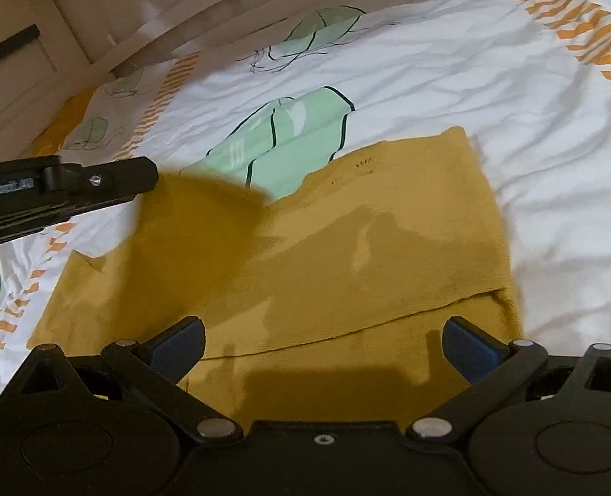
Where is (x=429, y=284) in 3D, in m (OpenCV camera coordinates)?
(0.059, 0.018, 0.168)

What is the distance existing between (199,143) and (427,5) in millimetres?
465

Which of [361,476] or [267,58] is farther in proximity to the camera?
[267,58]

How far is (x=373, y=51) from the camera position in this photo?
425 millimetres

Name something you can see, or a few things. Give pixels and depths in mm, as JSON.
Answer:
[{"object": "small mustard-yellow knit garment", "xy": [371, 248], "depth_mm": 203}]

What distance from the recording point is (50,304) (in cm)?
35.8

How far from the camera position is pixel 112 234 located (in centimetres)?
41.9

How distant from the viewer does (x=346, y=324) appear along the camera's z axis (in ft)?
0.58

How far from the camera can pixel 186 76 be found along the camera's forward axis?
824 millimetres

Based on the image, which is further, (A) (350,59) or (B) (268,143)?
(A) (350,59)

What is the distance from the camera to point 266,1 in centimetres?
88.9

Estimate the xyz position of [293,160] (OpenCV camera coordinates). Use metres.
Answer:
(-0.012, -0.081, 0.332)

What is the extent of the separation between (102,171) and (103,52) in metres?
1.30

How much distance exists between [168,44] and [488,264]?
1214 mm

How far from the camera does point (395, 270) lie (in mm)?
185

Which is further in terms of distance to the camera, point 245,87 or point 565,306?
point 245,87

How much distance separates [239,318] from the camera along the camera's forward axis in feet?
0.71

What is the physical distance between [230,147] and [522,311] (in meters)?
0.36
